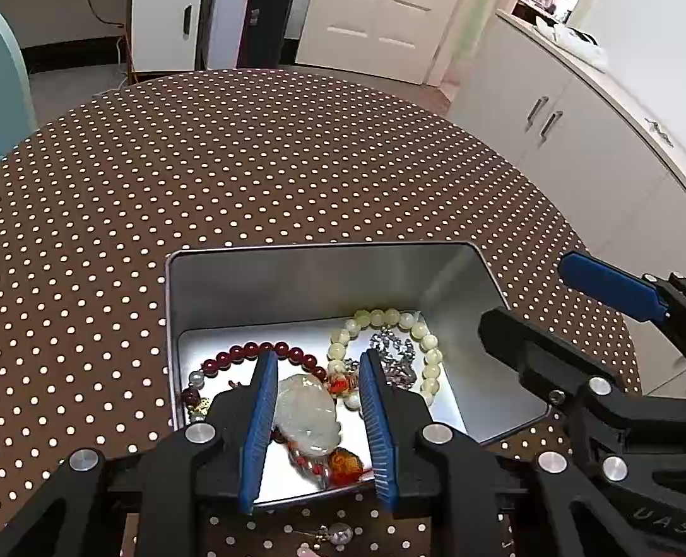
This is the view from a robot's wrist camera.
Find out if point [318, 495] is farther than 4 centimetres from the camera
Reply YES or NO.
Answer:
YES
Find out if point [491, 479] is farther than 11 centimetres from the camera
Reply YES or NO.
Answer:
NO
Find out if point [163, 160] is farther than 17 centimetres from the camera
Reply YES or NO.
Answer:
YES
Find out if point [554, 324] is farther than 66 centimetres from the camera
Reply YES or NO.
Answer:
NO
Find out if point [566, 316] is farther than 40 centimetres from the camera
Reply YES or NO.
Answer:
NO
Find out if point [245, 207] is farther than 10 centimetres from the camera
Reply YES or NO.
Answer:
YES
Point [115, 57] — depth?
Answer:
about 155.6 centimetres
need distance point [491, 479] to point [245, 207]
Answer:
about 22.3 centimetres
